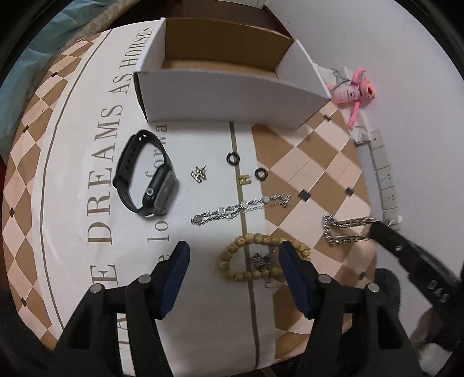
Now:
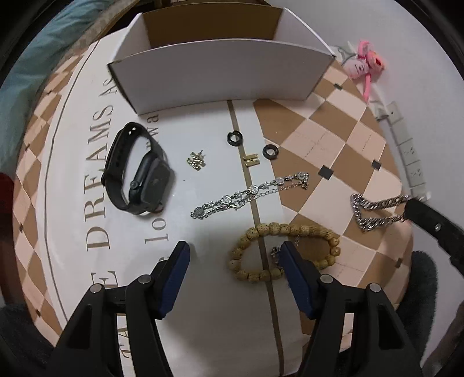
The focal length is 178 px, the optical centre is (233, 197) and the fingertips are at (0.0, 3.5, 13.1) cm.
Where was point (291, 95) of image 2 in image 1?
[285, 125]
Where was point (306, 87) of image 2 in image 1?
[299, 120]
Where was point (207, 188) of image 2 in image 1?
[206, 199]
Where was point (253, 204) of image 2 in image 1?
[243, 216]
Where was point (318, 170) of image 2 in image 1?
[298, 193]
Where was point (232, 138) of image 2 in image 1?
[230, 158]
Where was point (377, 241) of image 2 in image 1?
[343, 255]
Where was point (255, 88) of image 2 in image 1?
[255, 116]
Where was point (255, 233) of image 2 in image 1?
[243, 240]
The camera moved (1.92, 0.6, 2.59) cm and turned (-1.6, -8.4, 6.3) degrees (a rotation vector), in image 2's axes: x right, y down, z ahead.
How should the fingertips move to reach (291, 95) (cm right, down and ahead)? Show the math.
In image 1: (285, 125)
Lens distortion: too large to triangulate
Depth ≈ 15.6 cm
Right of the camera ≈ 6.1 cm
Down from the camera ≈ -10.5 cm
From the fingertips = (right, down, depth) − fingertips = (6.1, -10.5, 15.6) − (0.0, 3.5, 13.1) = (6.1, -14.0, 2.5) cm
If I closed now, would that point be between the fingertips? no
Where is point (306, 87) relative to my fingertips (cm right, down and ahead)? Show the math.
In image 1: (299, 120)
Lens distortion: too large to triangulate
Depth ≈ 14.2 cm
Right of the camera ≈ 7.3 cm
Down from the camera ≈ -10.9 cm
From the fingertips = (right, down, depth) − fingertips = (7.3, -10.9, 14.2) − (0.0, 3.5, 13.1) = (7.3, -14.4, 1.1) cm
If I closed now, would that point be between the fingertips? no
